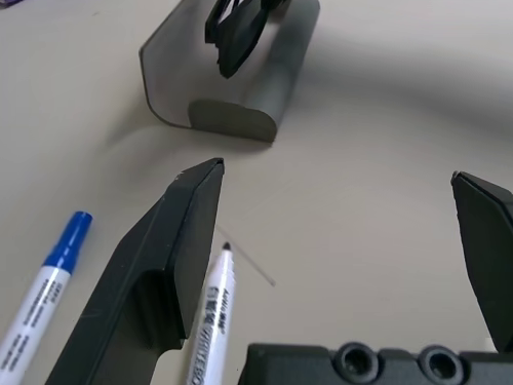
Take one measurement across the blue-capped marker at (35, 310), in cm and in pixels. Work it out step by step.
Actual size: about 1.5 cm
Edges: (22, 303), (51, 318)
Apparent size = sqrt((51 - 22)^2 + (318 - 303)^2) = 33 px
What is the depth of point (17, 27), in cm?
33.9
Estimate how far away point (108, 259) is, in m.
0.21
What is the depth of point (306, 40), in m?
0.32
